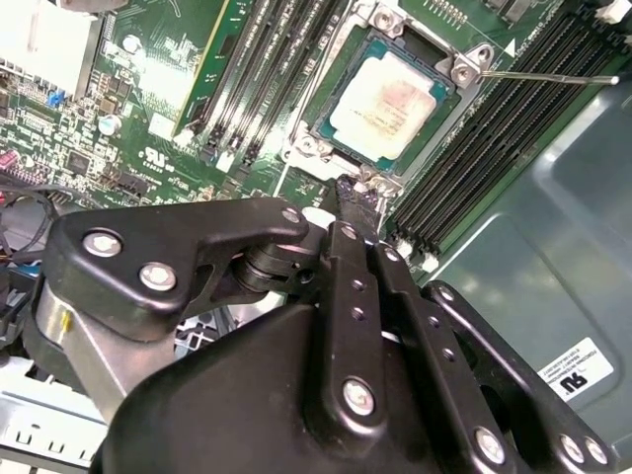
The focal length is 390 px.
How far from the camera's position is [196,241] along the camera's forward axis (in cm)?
8.5

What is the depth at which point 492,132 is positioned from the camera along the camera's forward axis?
20.6 cm

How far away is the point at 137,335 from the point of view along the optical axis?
0.07 m

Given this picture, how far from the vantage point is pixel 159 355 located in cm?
6.9

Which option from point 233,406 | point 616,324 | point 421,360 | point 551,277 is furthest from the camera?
point 551,277

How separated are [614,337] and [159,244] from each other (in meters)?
0.16

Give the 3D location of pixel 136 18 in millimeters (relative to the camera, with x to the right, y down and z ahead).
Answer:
(-83, -101, 181)

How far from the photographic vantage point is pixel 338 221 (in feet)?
0.42

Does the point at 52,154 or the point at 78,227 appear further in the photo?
the point at 52,154

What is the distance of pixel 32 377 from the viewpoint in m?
0.22

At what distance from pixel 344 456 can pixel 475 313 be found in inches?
2.87

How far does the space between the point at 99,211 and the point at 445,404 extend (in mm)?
75

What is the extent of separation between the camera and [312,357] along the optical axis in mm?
73

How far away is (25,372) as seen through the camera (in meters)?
0.21

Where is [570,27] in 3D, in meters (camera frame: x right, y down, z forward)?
(0.118, -0.096, 0.178)

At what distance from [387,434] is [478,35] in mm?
184

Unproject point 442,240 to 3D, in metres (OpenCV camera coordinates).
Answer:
(0.080, 0.003, 0.244)

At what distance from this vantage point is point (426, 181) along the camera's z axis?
0.22m

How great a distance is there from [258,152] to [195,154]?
36mm

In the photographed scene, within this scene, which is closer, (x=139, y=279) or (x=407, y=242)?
(x=139, y=279)

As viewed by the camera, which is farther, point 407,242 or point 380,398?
point 407,242

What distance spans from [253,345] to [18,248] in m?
0.25

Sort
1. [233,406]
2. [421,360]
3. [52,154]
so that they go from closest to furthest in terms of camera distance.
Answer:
[233,406], [421,360], [52,154]
